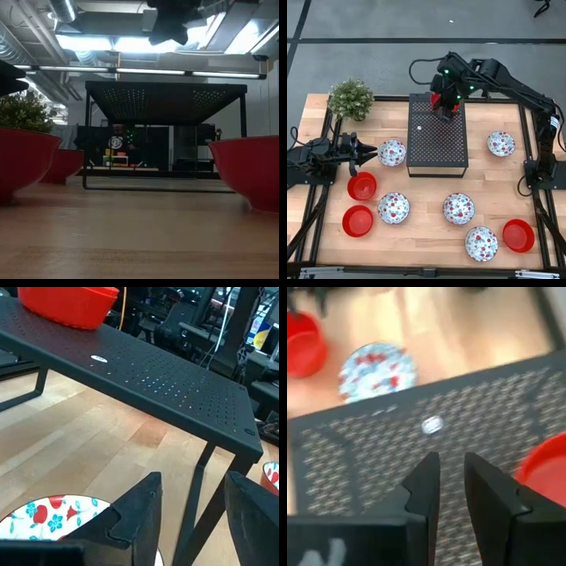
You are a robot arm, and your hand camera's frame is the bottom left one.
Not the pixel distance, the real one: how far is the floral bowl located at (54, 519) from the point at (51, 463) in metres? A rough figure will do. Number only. 0.13
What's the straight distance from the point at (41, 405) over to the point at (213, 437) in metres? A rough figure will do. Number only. 0.33
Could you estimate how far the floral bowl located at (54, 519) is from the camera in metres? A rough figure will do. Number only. 0.24
